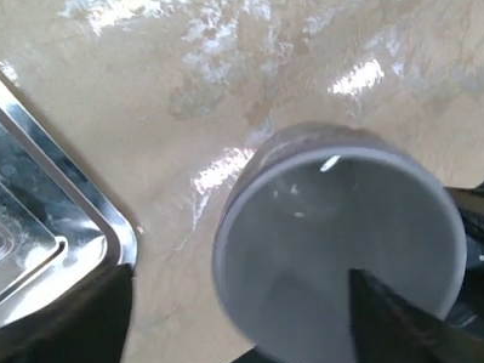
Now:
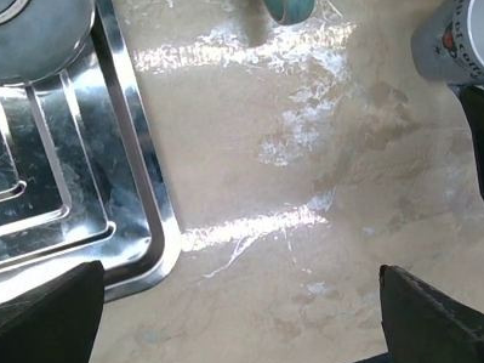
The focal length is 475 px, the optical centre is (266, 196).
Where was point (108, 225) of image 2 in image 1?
[58, 240]
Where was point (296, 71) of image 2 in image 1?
[177, 7]
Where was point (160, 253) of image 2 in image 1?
[118, 247]
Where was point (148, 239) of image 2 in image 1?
[103, 238]
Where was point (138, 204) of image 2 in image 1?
[77, 209]
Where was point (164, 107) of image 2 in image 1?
[56, 104]
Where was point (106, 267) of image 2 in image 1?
[75, 279]
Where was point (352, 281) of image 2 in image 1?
hidden
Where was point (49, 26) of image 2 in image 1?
out of view
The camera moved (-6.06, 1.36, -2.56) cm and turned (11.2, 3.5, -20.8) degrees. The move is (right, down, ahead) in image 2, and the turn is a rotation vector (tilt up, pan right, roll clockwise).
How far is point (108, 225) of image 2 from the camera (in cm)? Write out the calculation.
Match in image 1: (58, 240)
Lens distortion: small
With the camera's turn undone = (58, 240) rotated by (-11.2, -3.5, 20.8) degrees = (-2, 249)
Disparity in x = -2 − 108 = -110 px
Pixels from centre = -2 − 266 = -268 px
Depth = (focal length × move right − pixels from centre × move ahead) ÷ disparity = (475 × (-6.06) − (-268) × (-2.56)) ÷ (-110) = (-2878.5 − 686.08) ÷ (-110) = -3564.58 ÷ (-110) = 32.4 cm
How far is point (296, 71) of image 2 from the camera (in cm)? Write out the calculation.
Match in image 1: (177, 7)
Lens distortion: small
With the camera's turn undone = (177, 7) rotated by (-11.2, -3.5, 20.8) degrees = (207, 82)
Disparity in x = 207 − 296 = -89 px
Pixels from centre = 207 − 266 = -59 px
Depth = (focal length × move right − pixels from centre × move ahead) ÷ disparity = (475 × (-6.06) − (-59) × (-2.56)) ÷ (-89) = (-2878.5 − 151.04) ÷ (-89) = -3029.54 ÷ (-89) = 34.0 cm
